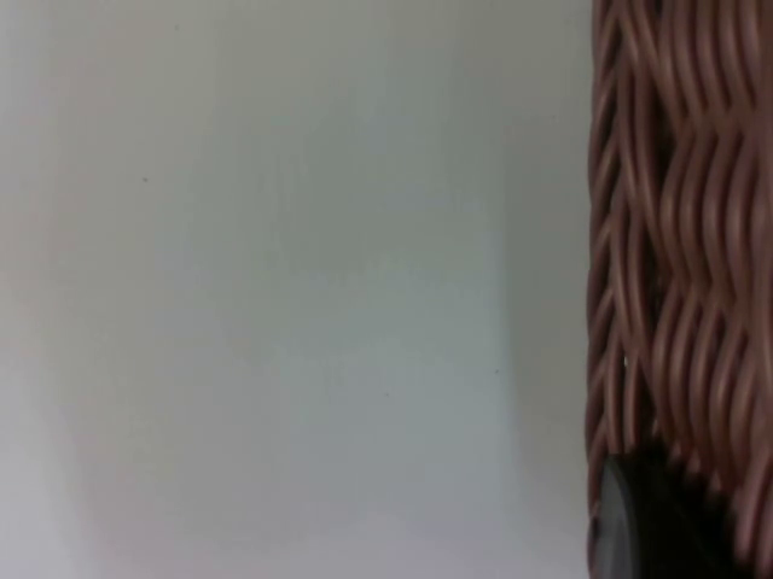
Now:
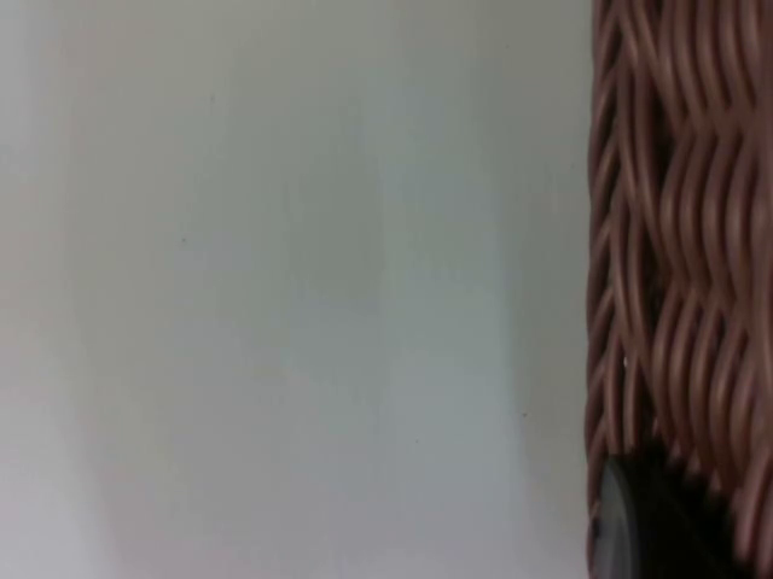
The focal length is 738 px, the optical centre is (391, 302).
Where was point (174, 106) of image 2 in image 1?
[135, 35]
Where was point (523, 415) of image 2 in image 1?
[494, 370]
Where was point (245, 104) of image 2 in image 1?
[211, 36]
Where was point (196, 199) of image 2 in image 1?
[158, 136]
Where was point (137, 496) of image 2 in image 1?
[95, 444]
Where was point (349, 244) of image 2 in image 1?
[320, 189]
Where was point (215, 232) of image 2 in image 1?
[178, 172]
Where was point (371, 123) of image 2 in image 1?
[344, 62]
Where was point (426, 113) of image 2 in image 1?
[403, 54]
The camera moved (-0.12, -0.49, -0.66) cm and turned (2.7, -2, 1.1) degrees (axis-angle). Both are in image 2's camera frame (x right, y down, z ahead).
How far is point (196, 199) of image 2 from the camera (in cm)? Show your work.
In image 1: (158, 136)
Lens distortion: small
Without the rotation = (158, 136) rotated by (-2.7, 2, -1.1) degrees = (185, 178)
Parallax in y = 178 - 199 = -21 px
Pixels from centre = 178 - 302 = -124 px
Depth = (focal length * move down - pixels from centre * move ahead) / parallax = (738 * (-0.49) - (-124) * (-0.66)) / (-21) = (-361.62 - 81.84) / (-21) = -443.46 / (-21) = 21.1 cm
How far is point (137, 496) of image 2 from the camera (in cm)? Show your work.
In image 1: (95, 444)
Lens distortion: small
Without the rotation = (95, 444) rotated by (-2.7, 2, -1.1) degrees = (125, 484)
Parallax in x = 125 - 137 = -12 px
Pixels from centre = 125 - 391 = -266 px
Depth = (focal length * move right - pixels from centre * move ahead) / parallax = (738 * (-0.12) - (-266) * (-0.66)) / (-12) = (-88.56 - 175.56) / (-12) = -264.12 / (-12) = 22.0 cm
